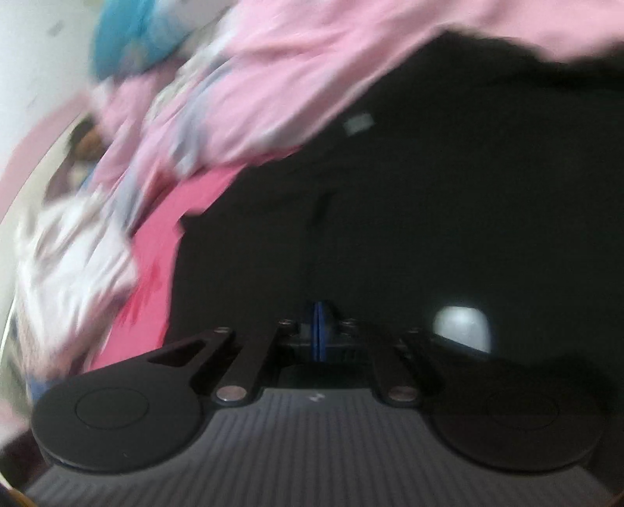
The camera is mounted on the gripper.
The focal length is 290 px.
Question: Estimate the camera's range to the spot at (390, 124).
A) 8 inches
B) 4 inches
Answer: A)

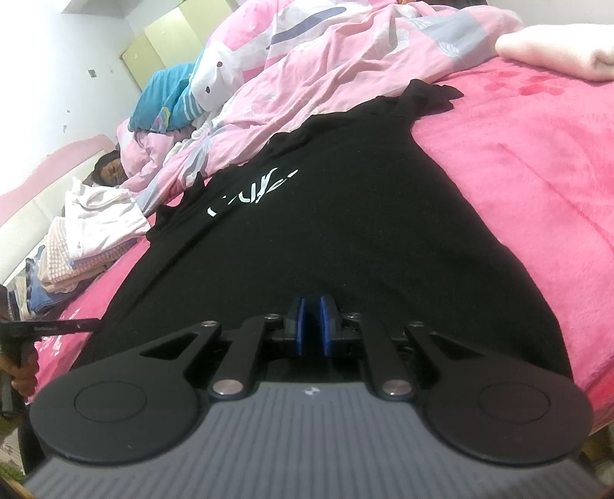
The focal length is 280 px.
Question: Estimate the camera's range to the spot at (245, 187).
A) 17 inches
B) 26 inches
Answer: A)

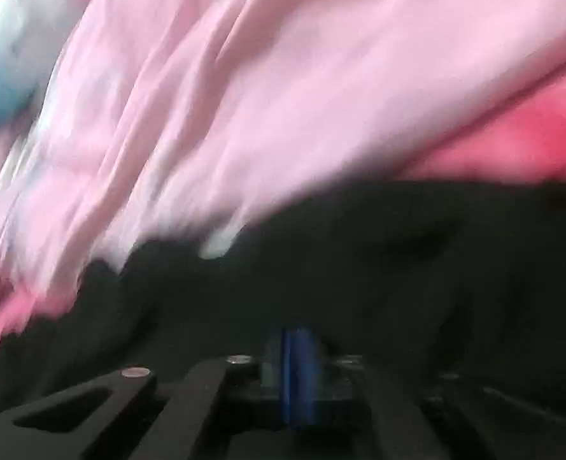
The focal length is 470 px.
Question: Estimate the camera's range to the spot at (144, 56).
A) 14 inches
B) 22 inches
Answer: A)

